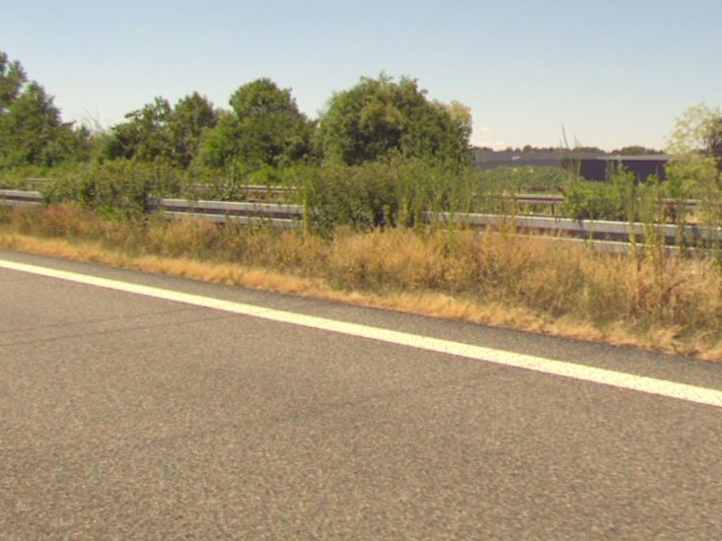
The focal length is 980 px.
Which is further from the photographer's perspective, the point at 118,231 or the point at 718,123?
the point at 118,231

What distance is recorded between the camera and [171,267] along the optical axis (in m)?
13.7

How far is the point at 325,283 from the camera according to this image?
11647 millimetres

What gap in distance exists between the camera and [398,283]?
38.8ft

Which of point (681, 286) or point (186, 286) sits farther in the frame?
point (186, 286)

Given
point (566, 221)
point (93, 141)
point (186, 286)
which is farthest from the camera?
point (93, 141)

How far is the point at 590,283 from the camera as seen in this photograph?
29.0 ft

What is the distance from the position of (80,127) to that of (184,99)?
16.6 m

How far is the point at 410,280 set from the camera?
11.0 meters

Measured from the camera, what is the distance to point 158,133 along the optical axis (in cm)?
6848

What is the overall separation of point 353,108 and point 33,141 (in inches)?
1680

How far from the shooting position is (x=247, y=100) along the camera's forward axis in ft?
200

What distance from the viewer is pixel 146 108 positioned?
70.6 m

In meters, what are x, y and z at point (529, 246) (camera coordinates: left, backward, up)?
(-1.67, -9.79, 0.22)

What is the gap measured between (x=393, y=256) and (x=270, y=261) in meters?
2.11

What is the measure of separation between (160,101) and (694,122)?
6425cm

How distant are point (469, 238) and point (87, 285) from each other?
15.6 ft

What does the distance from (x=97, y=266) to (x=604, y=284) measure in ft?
27.9

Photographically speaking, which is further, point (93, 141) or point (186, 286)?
point (93, 141)

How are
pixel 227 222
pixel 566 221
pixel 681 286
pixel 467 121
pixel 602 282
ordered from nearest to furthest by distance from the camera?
pixel 681 286, pixel 602 282, pixel 566 221, pixel 227 222, pixel 467 121

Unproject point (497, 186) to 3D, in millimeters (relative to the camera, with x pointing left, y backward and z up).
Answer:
(-1383, -9976, 819)

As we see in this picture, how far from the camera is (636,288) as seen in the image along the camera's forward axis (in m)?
8.84

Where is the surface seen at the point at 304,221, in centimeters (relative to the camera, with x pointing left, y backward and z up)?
(72, -1377, 66)
